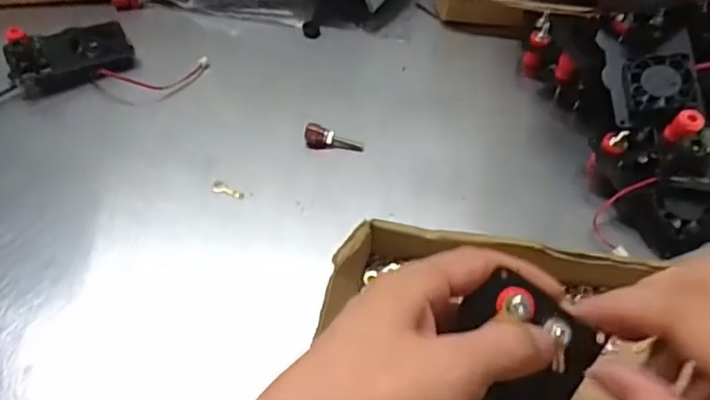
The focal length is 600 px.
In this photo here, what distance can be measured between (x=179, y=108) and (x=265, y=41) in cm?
10.5

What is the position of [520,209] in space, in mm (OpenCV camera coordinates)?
(109, 6, 393)

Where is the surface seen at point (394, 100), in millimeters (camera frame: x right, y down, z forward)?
(31, -77, 462)

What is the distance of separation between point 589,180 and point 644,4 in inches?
4.95

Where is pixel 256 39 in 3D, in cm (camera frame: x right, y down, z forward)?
(-8.6, -13.9, 51.8)

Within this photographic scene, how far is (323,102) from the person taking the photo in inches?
18.23

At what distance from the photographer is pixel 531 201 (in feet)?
1.30

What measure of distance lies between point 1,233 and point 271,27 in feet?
0.91

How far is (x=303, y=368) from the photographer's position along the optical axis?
21.0 centimetres

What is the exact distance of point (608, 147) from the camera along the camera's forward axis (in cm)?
39.6

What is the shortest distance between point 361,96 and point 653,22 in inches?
8.33

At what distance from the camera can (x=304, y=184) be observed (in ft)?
1.34

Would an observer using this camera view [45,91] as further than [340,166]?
Yes

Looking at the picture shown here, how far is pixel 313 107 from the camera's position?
1.497 feet

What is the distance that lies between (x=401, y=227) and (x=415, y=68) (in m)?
0.19

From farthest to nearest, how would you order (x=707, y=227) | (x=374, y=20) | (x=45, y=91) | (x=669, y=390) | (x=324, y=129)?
(x=374, y=20)
(x=45, y=91)
(x=324, y=129)
(x=707, y=227)
(x=669, y=390)

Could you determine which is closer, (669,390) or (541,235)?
(669,390)

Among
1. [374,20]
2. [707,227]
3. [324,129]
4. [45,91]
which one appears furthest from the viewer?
[374,20]

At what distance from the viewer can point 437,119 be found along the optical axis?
17.48 inches

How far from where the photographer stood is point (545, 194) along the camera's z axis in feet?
1.32

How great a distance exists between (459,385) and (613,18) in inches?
12.61

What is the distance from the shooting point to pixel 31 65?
0.47 m
